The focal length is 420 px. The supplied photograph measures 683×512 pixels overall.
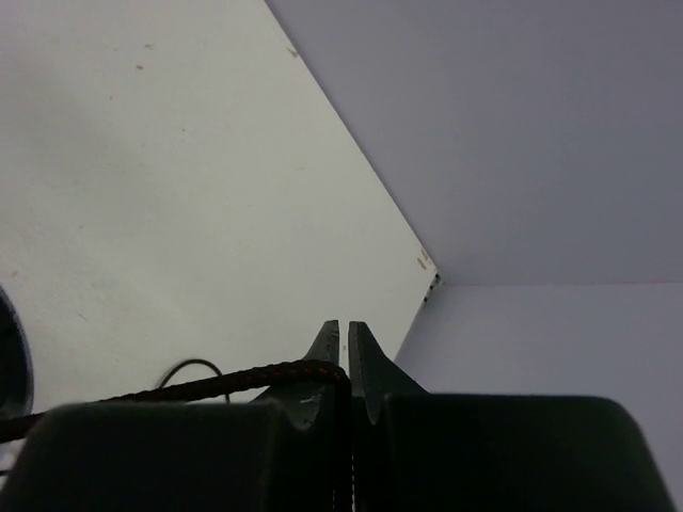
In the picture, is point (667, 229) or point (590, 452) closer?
point (590, 452)

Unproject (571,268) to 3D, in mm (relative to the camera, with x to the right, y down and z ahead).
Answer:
(344, 14, 637)

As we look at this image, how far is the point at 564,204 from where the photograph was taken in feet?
1.85

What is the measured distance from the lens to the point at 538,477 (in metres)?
0.03

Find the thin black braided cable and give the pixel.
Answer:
[213, 386]

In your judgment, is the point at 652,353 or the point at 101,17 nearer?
the point at 101,17

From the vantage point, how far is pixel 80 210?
392 millimetres

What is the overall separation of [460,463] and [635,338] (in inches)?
24.88

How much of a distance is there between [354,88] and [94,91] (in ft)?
1.07

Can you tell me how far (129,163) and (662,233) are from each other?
2.066 ft

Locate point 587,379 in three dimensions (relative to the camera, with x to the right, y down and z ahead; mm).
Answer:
(311, 155, 536)

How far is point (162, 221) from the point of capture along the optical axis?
446 mm

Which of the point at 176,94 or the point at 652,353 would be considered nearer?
the point at 176,94

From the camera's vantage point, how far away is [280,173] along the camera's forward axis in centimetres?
55.9

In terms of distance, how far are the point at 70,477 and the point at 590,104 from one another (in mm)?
544

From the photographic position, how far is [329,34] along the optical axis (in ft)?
1.80

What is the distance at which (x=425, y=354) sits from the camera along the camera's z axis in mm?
714

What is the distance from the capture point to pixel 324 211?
612 mm
